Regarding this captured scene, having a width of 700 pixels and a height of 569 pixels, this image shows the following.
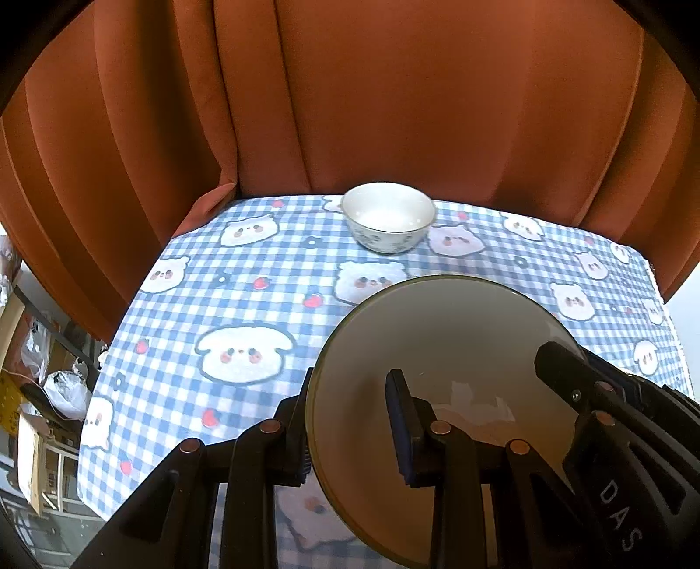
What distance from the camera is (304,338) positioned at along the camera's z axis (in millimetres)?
296

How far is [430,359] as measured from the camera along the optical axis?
0.420 feet

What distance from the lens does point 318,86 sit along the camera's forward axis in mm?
295

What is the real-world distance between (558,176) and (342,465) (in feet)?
1.887

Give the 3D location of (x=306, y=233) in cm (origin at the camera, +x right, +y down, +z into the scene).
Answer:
(-7.2, -11.2, 40.4)

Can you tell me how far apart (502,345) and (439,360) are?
0.112 ft

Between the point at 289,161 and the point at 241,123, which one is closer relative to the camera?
the point at 241,123

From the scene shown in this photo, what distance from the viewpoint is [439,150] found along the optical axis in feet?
1.246

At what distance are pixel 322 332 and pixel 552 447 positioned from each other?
0.827 ft

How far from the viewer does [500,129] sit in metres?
0.320

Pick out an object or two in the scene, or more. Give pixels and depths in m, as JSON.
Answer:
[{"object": "table", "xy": [168, 387], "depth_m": 0.252}, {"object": "small white floral bowl", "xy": [388, 216], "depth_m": 0.381}]

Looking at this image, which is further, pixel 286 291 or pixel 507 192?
pixel 507 192

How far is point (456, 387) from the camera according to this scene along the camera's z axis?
0.426ft

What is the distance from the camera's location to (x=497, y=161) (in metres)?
0.375

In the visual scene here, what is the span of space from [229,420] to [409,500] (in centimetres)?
21.2

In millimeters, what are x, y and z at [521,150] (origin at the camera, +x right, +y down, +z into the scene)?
(294, -270, 344)

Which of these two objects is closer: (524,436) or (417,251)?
(524,436)

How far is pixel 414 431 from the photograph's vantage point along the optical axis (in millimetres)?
73
